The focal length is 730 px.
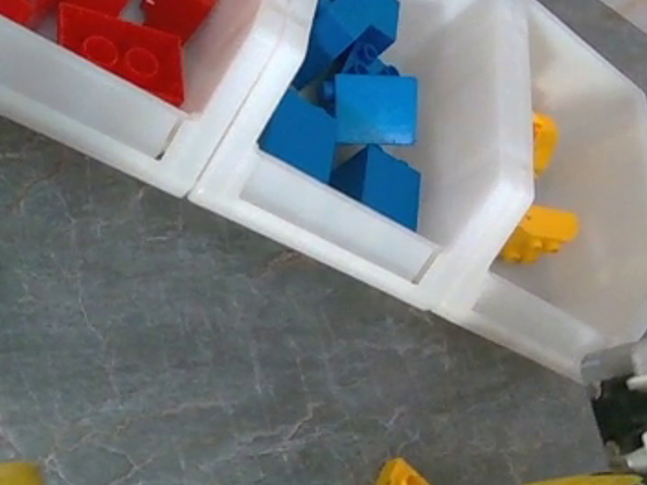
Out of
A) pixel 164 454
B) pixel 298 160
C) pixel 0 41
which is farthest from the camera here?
pixel 298 160

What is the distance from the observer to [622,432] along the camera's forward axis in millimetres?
219

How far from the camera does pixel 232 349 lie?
0.290 m

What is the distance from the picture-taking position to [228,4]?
29.6 centimetres

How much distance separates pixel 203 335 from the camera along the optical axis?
28.5cm

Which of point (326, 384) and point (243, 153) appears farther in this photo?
point (326, 384)

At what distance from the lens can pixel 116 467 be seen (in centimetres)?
24.9

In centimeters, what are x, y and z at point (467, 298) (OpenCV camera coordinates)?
(6.5, 2.5, 31.9)

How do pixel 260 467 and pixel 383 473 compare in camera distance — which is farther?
pixel 383 473

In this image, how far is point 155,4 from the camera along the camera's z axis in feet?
1.023

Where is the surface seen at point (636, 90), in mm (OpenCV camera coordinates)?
(189, -91, 418)

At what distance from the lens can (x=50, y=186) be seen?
27.3 cm

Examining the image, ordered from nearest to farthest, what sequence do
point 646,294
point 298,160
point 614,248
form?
point 298,160, point 646,294, point 614,248

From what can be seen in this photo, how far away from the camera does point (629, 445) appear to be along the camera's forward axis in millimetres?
218

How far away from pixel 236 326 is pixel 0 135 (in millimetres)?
112

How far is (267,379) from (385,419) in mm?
61

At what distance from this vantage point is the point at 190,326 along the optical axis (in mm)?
284

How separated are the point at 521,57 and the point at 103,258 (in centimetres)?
21.6

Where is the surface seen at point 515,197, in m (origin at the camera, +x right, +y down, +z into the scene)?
(0.082, -0.019, 0.303)

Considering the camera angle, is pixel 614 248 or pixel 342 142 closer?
pixel 342 142

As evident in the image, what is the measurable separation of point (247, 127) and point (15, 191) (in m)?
0.084

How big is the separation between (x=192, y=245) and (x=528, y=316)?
159 mm

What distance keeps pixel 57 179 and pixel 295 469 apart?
0.466ft
